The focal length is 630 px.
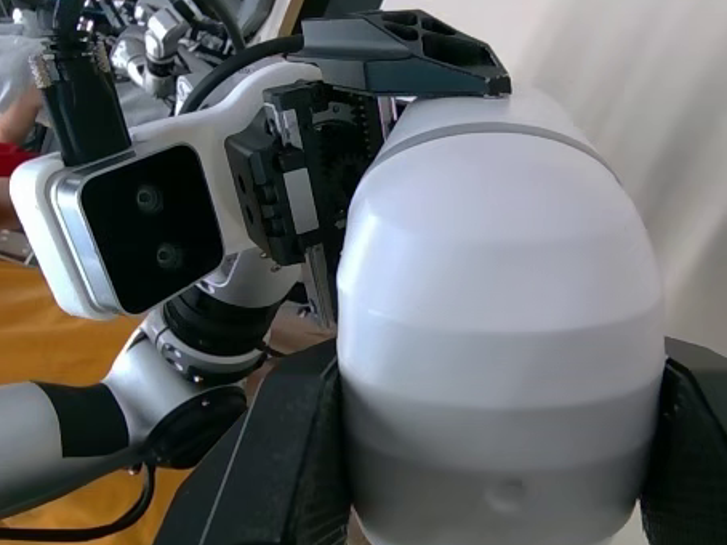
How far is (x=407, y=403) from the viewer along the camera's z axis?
0.072 metres

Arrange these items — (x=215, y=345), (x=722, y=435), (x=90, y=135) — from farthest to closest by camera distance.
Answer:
1. (x=215, y=345)
2. (x=90, y=135)
3. (x=722, y=435)

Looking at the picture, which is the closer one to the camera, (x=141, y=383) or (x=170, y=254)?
(x=170, y=254)

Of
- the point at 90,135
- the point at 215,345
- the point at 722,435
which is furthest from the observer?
the point at 215,345

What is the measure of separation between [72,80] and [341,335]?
119 millimetres

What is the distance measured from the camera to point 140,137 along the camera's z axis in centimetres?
17.6

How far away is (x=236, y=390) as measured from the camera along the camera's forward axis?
35.2 cm

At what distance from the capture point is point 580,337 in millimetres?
67

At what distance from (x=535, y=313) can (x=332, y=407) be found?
0.028 m

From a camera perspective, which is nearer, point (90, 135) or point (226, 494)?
point (226, 494)

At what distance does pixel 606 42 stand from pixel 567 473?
25.3 cm

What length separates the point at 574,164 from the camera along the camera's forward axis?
82 millimetres

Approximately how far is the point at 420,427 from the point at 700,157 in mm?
171

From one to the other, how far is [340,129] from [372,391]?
11.1 centimetres

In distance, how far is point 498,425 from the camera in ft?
0.225

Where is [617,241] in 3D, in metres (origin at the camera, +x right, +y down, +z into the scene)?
(0.031, -0.004, 0.073)

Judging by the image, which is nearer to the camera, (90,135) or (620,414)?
(620,414)

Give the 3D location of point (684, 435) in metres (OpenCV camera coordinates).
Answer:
(0.037, 0.019, 0.068)

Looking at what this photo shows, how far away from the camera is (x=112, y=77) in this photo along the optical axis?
17.1cm

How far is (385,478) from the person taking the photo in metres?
0.078

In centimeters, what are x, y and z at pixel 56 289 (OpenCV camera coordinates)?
(-8.4, 0.5, 18.0)

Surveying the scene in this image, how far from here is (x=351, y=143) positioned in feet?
0.570

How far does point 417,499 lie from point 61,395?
327 millimetres
